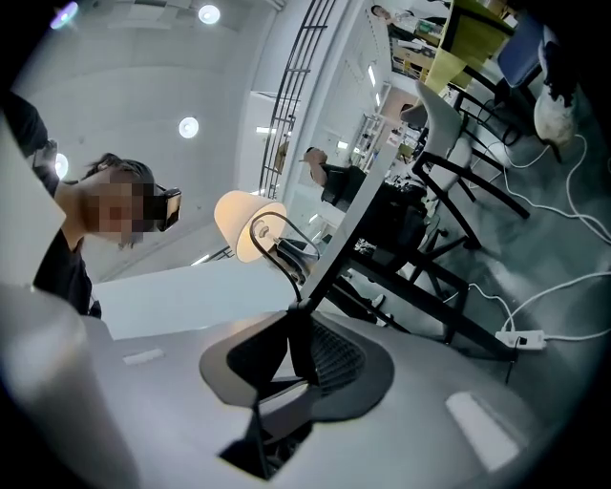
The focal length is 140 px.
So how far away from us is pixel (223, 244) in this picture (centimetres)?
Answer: I'd estimate 653 cm.
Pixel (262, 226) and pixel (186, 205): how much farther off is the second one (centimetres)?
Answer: Looks like 378 cm.
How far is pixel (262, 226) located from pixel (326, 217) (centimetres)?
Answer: About 38 cm apart.
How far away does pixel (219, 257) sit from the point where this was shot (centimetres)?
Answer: 443 cm.
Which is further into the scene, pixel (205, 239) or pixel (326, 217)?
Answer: Pixel (205, 239) is the farther one.
